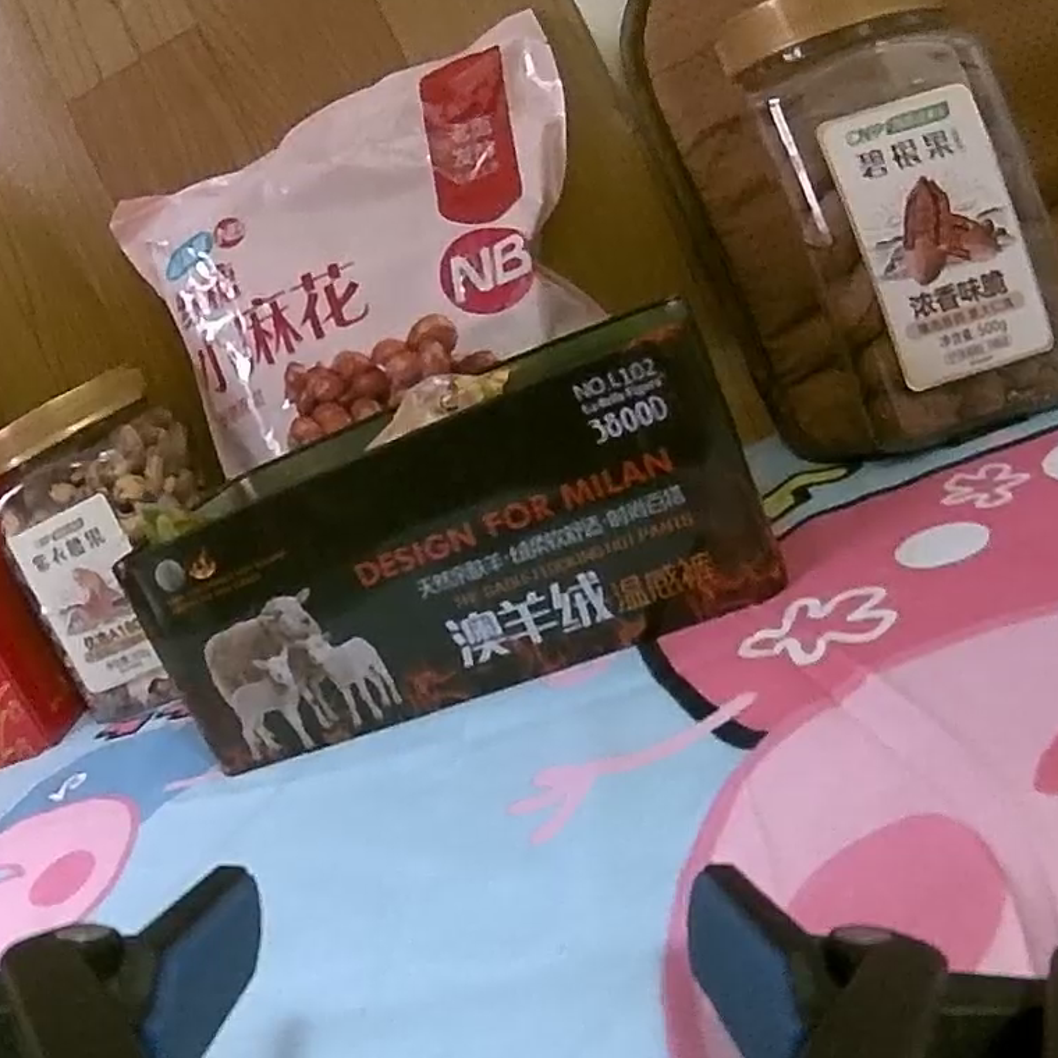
Prompt: If the photo were rotated a quarter turn counterclockwise, would the pink snack bag at (354, 265) end up nearer the bottom or top? Return JSON.
Response: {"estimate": "bottom"}

Prompt: Suppose another picture is butted against this photo's right edge. Is the nut jar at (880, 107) nearer that shared border than the opposite edge? Return JSON.
Response: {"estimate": "yes"}

Prompt: Which side of the image is free of the nut jar, right or left? Return JSON.
Response: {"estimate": "left"}

